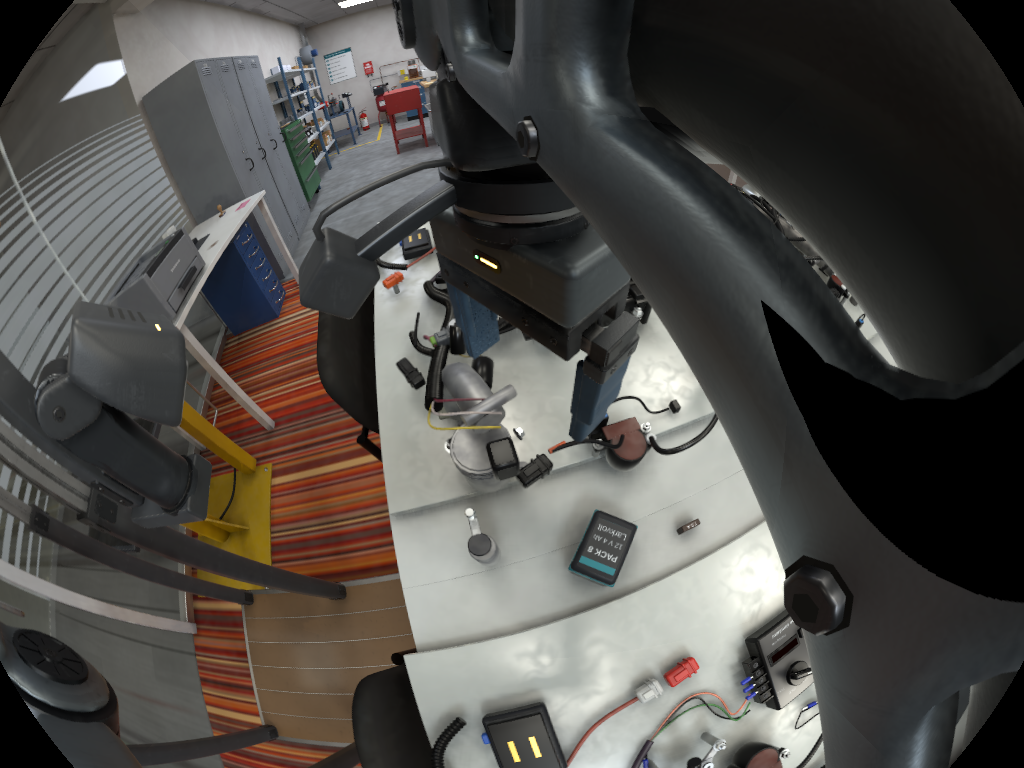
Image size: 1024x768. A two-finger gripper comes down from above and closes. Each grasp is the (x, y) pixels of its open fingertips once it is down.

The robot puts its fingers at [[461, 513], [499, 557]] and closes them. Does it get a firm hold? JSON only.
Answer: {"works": true}

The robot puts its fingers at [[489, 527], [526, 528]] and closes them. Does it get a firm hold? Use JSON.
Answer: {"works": false, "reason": "misses"}

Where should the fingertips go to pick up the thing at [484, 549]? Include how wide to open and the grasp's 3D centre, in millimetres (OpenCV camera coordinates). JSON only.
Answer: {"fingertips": [[460, 537], [501, 534]], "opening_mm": 45, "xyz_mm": [-34, 167, 359]}

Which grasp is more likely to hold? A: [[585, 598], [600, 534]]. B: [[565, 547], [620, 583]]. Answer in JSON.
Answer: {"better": "B", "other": "finger_hits_object"}

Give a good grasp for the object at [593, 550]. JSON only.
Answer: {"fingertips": [[571, 538], [628, 562]]}

